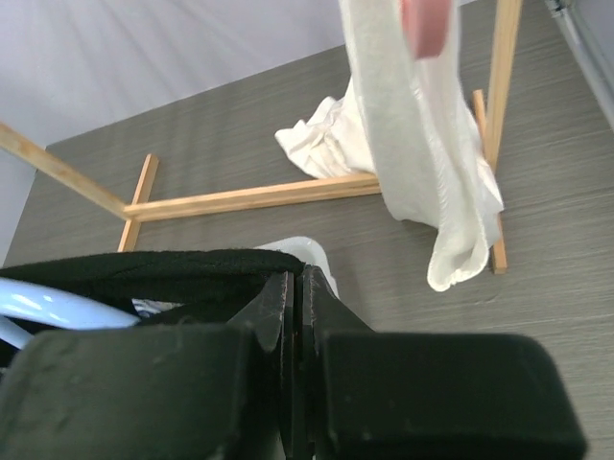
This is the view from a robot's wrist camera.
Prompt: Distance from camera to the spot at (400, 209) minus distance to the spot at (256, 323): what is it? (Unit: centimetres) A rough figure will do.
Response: 28 cm

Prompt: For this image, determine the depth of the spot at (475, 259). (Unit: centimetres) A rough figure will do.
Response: 27 cm

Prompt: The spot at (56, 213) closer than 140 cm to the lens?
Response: Yes

